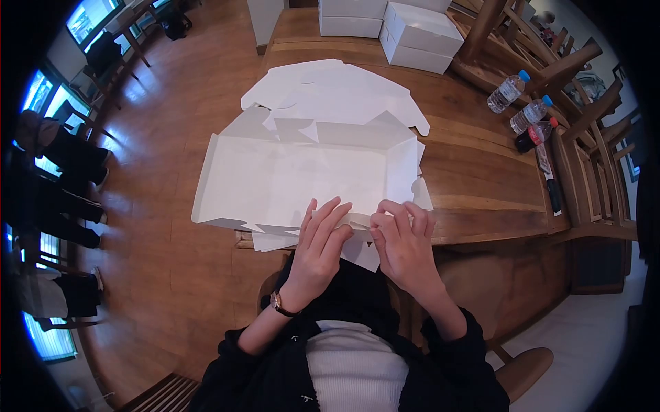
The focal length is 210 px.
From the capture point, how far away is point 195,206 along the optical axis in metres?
0.293

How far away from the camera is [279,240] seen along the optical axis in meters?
0.317

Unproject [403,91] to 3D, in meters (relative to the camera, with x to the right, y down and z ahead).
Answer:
(0.166, -0.265, 0.400)

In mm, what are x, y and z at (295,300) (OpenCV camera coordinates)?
(-50, 132, 285)

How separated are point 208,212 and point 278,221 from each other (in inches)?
4.63

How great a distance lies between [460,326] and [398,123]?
1.170 ft

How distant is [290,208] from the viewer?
1.078 feet

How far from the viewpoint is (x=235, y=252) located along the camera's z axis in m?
1.027

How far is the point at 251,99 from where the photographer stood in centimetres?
37.4

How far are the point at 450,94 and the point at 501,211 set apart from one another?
315mm

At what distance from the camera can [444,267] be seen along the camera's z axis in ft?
2.405

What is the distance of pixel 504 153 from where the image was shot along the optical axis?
1.294ft

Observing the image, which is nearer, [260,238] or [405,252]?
[405,252]

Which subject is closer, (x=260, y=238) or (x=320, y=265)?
(x=320, y=265)

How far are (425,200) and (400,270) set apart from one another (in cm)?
15.6

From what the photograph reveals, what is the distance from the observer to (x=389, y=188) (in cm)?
33.7

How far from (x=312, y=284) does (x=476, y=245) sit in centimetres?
87.7

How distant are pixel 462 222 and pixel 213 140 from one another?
47.9 cm

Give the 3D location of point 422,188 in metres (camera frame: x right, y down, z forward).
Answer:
(0.167, -0.039, 0.352)

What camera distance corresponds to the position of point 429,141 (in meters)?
0.380
